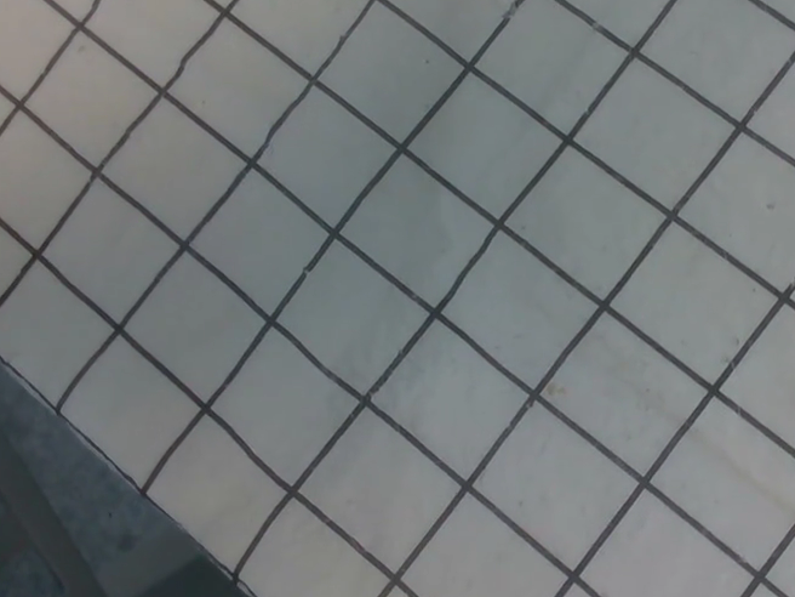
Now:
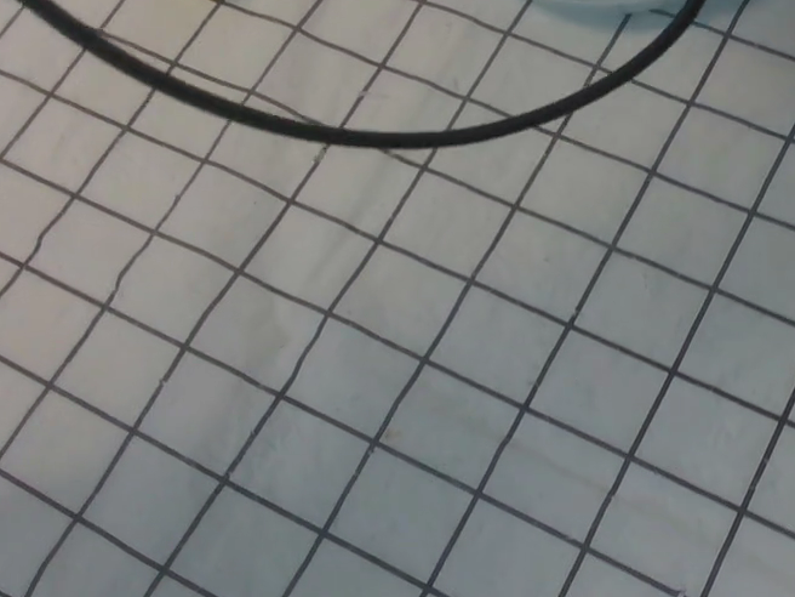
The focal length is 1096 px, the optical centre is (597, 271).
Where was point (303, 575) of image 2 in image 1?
[440, 530]
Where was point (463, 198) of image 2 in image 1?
[677, 102]
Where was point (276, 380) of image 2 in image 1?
[433, 293]
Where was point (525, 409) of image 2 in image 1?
[714, 392]
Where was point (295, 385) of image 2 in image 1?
[452, 304]
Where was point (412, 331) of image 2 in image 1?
[594, 266]
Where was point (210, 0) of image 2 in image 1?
out of view
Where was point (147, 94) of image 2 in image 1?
out of view
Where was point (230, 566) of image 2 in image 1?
[363, 499]
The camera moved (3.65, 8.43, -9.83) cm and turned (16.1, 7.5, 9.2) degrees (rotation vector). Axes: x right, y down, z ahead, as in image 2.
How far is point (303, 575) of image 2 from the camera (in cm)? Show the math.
In image 1: (440, 530)
Lens distortion: small
With the camera's turn undone = (440, 530) rotated by (-16.1, -7.5, -9.2) degrees = (339, 940)
Shift in y = 940 − 575 = 365 px
Pixels from centre = 940 − 271 = 669 px
Depth = (focal length × move down − pixels from centre × move ahead) ÷ shift = (1096 × 8.43 − 669 × (-9.83)) ÷ 365 = (9239.28 − (-6576.27)) ÷ 365 = 15815.55 ÷ 365 = 43.3 cm
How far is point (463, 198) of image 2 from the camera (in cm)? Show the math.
In image 1: (677, 102)
Lens distortion: small
With the camera's turn undone = (677, 102) rotated by (-16.1, -7.5, -9.2) degrees = (530, 412)
Shift in y = 412 − 198 = 214 px
Pixels from centre = 412 − 271 = 141 px
Depth = (focal length × move down − pixels from centre × move ahead) ÷ shift = (1096 × 8.43 − 141 × (-9.83)) ÷ 214 = (9239.28 − (-1386.03)) ÷ 214 = 10625.31 ÷ 214 = 49.7 cm
